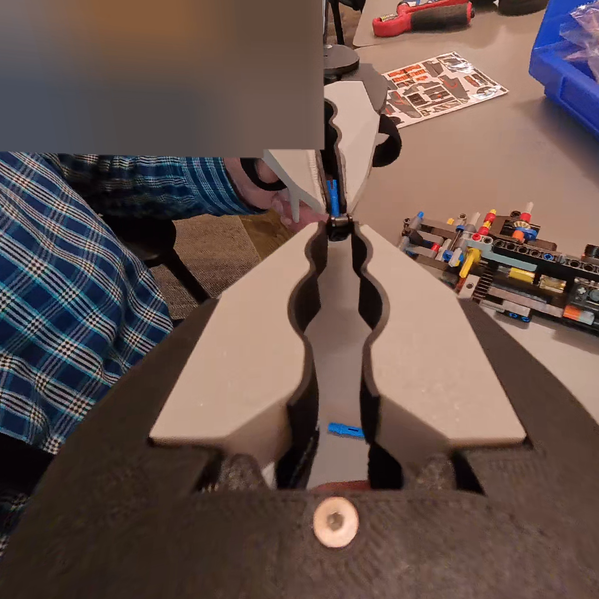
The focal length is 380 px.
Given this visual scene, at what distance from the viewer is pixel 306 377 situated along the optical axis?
0.08 meters

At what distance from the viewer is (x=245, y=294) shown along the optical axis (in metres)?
0.10

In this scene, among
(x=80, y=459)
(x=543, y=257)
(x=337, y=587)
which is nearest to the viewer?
(x=337, y=587)

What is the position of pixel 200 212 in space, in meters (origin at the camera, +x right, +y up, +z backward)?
(-0.090, 0.084, -0.359)

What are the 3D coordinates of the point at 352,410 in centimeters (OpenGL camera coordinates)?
(3.7, -7.1, -25.4)

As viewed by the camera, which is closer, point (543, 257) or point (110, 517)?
point (110, 517)

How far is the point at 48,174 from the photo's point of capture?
25.8 centimetres

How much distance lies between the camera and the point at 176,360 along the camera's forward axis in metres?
0.08

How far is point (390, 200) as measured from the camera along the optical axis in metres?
0.35

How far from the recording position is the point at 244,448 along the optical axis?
6.8 cm

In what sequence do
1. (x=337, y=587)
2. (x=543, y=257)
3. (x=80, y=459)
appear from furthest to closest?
(x=543, y=257)
(x=80, y=459)
(x=337, y=587)

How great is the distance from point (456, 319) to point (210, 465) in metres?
0.06

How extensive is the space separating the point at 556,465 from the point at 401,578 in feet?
0.10

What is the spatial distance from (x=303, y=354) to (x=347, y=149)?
4.08 inches

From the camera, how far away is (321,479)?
23.8 centimetres

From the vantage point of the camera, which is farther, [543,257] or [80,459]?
[543,257]

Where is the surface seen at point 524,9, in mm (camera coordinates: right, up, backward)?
(348, 448, -502)

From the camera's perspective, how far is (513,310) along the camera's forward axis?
0.810ft

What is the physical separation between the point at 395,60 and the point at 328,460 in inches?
21.94

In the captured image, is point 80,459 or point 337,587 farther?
point 80,459

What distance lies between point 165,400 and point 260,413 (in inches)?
0.71

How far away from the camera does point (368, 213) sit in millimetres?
354

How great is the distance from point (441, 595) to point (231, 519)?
2.7 centimetres
